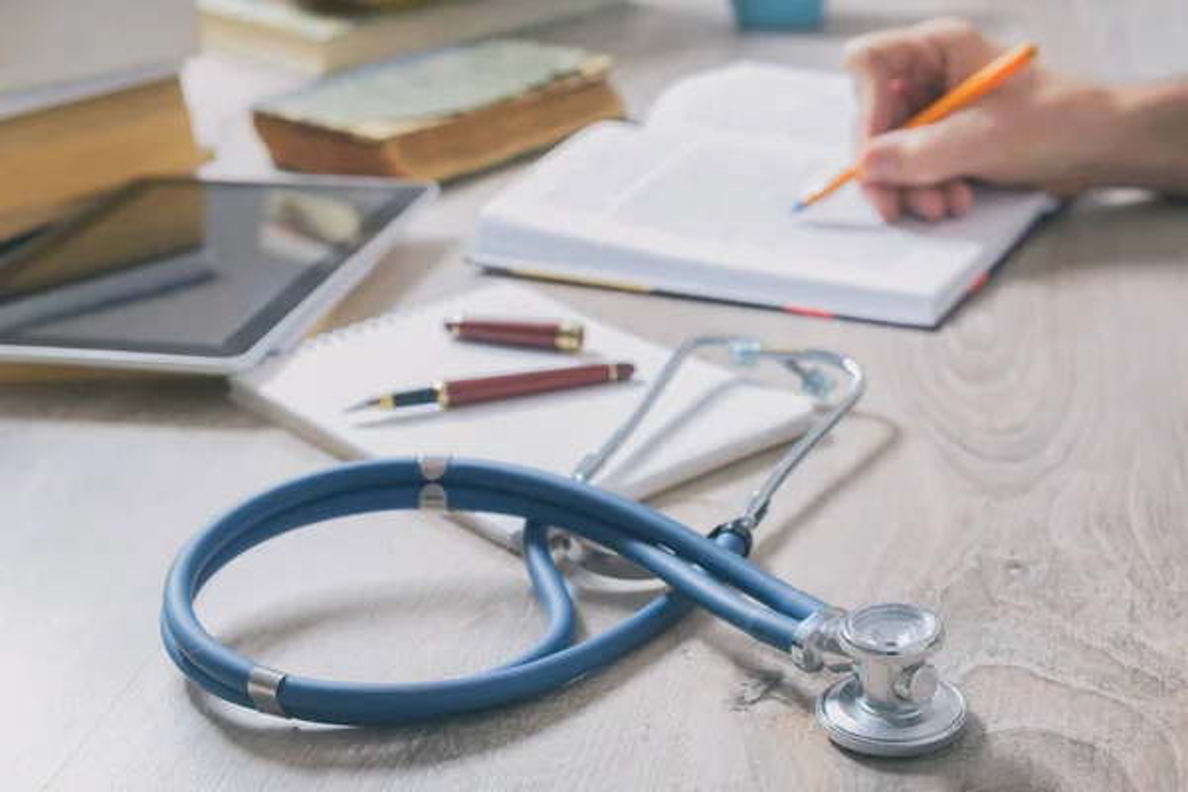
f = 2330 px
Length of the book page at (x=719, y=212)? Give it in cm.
Approx. 22.2 cm.

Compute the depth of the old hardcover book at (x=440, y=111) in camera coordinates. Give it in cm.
Approx. 119.9 cm.

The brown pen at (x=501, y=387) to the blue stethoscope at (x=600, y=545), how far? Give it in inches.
Approx. 4.7 in.

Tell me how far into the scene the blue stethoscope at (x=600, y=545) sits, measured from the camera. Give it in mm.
Approx. 817 mm.

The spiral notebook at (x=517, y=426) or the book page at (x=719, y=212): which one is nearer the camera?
The spiral notebook.

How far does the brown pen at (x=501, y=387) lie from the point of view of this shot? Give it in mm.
Approx. 916 mm.

